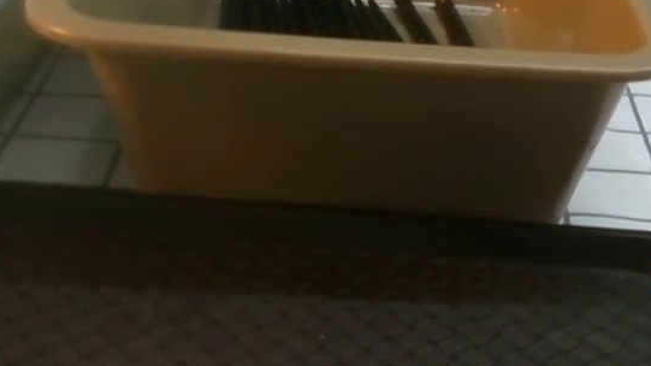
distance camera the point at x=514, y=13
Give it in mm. Somewhere near 625 millimeters.
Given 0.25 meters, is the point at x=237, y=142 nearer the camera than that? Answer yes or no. No
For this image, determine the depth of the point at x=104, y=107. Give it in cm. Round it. The camera is 53 centimeters from the point at x=104, y=107.
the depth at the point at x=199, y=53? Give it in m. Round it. Depth: 0.38 meters.
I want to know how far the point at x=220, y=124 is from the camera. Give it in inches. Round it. Its depth is about 16 inches.
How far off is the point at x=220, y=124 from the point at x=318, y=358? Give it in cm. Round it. Estimated: 10 centimeters.
